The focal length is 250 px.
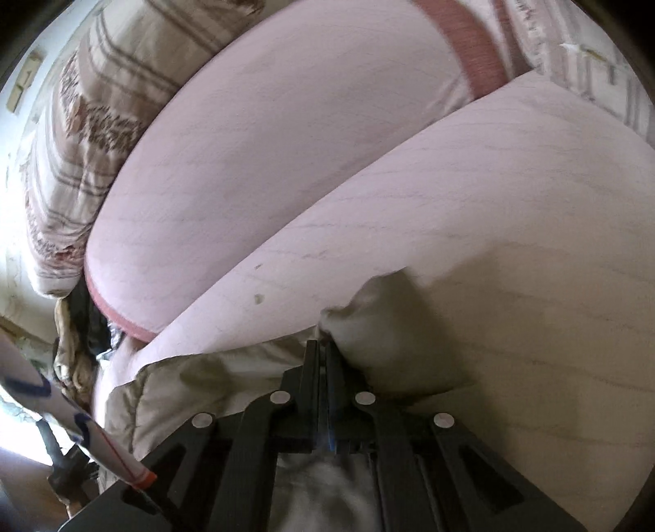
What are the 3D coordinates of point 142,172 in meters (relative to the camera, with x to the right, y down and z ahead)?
(-0.230, -0.140, 0.237)

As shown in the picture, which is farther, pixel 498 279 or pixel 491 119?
pixel 491 119

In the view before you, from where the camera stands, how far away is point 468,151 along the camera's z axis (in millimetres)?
180

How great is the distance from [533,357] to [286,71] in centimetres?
30.9

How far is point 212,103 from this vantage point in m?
0.202

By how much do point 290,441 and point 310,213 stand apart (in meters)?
0.238

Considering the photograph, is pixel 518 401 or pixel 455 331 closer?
pixel 518 401

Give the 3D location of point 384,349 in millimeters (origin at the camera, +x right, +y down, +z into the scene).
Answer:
(28, 30, 109)

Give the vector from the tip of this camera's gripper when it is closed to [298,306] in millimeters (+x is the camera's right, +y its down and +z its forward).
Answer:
(-22, -16, 84)

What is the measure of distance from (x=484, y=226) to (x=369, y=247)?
0.301 ft

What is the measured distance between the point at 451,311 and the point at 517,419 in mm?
79

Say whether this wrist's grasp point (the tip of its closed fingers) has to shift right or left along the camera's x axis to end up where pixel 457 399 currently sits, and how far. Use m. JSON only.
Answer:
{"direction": "right", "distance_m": 0.069}

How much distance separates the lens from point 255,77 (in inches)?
7.43

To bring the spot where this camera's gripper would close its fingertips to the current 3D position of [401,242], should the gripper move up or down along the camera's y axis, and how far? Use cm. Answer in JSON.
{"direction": "up", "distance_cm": 6.7}

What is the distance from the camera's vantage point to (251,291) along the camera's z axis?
26.3 cm

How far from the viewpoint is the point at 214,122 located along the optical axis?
21.0 centimetres

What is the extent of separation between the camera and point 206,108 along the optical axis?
0.670 feet

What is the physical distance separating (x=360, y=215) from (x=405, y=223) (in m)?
0.049

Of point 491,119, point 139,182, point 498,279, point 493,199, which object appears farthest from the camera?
point 139,182

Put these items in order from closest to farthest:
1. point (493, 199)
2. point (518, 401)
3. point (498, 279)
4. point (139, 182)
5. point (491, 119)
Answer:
point (518, 401)
point (498, 279)
point (493, 199)
point (491, 119)
point (139, 182)

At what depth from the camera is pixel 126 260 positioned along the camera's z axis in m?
0.287

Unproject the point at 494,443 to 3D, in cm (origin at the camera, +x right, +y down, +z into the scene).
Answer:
(9.0, 8.5, 8.9)

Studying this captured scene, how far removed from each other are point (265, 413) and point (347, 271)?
5.67 inches

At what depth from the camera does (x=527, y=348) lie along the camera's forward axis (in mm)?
102

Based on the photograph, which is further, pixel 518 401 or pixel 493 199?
pixel 493 199

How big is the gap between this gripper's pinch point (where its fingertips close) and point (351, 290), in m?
0.070

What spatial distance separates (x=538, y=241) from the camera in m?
0.119
